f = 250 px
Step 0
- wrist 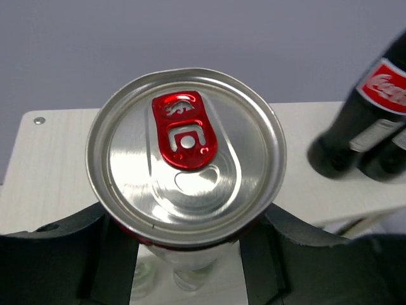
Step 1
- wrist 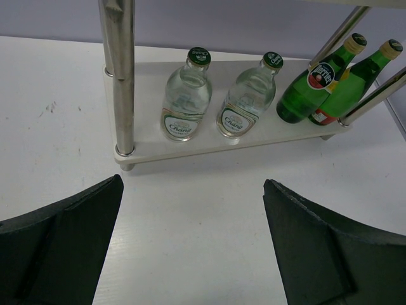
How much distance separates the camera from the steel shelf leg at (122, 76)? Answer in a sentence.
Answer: From the lens, the steel shelf leg at (122, 76) is about 23.7 centimetres away.
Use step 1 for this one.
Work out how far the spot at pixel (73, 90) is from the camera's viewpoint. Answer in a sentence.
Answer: From where the picture was taken, the spot at pixel (73, 90) is about 48.4 centimetres away.
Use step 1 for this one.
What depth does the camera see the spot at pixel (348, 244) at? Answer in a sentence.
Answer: In camera coordinates, the spot at pixel (348, 244) has a depth of 6.4 centimetres.
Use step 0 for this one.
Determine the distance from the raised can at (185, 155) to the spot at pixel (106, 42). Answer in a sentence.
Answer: The vector from the raised can at (185, 155) to the spot at pixel (106, 42) has a length of 35.9 centimetres.
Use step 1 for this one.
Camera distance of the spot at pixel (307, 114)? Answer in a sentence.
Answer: From where the picture was taken, the spot at pixel (307, 114) is about 47.0 centimetres away.
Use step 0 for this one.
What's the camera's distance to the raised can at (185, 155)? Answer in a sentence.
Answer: The range from the camera to the raised can at (185, 155) is 8.6 centimetres.
